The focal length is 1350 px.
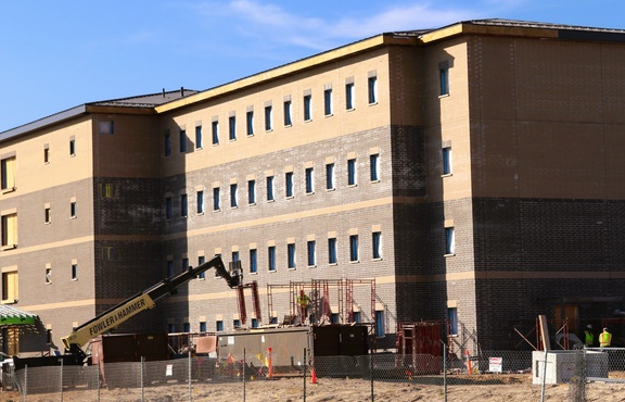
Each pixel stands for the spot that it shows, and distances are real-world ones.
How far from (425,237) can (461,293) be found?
3.90m

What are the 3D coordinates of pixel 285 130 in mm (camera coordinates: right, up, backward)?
(-1368, 3605, -69889)

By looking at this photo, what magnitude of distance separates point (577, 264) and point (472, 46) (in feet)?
36.0

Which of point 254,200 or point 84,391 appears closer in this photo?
point 84,391

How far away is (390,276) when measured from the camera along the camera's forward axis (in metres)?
62.6

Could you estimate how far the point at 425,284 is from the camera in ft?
206

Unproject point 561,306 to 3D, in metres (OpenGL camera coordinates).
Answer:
(11.13, -4.73, -60.42)

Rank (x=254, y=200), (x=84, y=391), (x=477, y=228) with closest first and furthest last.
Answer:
1. (x=84, y=391)
2. (x=477, y=228)
3. (x=254, y=200)

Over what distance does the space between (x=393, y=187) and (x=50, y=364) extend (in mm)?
17477

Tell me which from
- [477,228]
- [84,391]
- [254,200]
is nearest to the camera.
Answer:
[84,391]

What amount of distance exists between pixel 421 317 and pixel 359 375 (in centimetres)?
1219

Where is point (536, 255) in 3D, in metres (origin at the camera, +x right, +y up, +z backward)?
(10.08, -2.47, -60.87)

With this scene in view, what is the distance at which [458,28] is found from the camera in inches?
2376

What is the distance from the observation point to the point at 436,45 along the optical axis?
62.7 m

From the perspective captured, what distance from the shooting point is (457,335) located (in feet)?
198

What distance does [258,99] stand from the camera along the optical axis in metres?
71.9

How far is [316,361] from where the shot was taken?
49163 mm

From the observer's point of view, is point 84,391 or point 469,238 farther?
point 469,238

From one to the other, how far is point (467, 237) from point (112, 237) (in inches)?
1056

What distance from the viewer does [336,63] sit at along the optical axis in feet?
217

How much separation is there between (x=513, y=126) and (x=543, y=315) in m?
8.61

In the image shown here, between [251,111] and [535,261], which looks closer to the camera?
[535,261]

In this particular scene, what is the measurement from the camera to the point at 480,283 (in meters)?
59.7
